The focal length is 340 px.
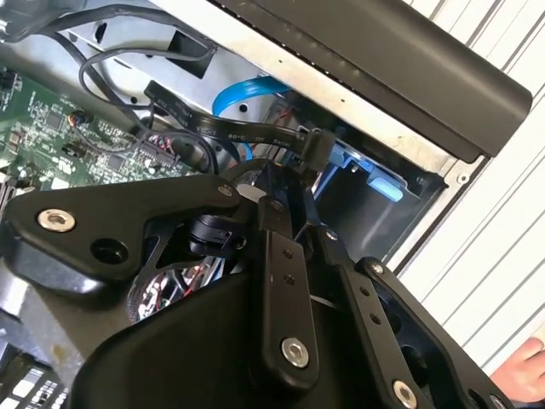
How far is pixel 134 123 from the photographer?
0.945 feet

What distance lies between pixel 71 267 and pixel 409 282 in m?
0.344

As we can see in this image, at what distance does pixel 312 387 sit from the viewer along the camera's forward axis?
61 mm

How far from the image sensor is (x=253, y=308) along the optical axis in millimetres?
77

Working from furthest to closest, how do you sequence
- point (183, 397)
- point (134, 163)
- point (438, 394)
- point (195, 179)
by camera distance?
1. point (134, 163)
2. point (195, 179)
3. point (438, 394)
4. point (183, 397)

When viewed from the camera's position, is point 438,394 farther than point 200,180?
No

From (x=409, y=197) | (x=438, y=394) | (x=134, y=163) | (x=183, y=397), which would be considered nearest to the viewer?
(x=183, y=397)

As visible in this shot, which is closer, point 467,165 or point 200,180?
point 200,180

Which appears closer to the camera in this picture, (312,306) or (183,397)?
(183,397)

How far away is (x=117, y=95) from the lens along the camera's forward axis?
0.945 feet

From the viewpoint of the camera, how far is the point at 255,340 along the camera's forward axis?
67mm

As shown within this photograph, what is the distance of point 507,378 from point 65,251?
0.651 m

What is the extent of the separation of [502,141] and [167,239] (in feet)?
0.439

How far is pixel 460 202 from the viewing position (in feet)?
1.040

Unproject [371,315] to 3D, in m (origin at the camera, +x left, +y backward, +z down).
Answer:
(-0.026, -0.085, 0.029)

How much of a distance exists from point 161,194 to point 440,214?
12.0 centimetres

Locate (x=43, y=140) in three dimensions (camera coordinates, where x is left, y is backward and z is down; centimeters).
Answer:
(19.7, -28.9, -5.4)

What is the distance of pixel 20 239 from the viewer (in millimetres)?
62

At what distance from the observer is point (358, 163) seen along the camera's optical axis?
168mm

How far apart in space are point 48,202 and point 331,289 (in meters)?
0.075

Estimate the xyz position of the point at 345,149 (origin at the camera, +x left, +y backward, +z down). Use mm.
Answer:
(-34, -157, -25)

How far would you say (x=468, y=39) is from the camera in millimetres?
268

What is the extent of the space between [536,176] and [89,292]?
1.208 feet
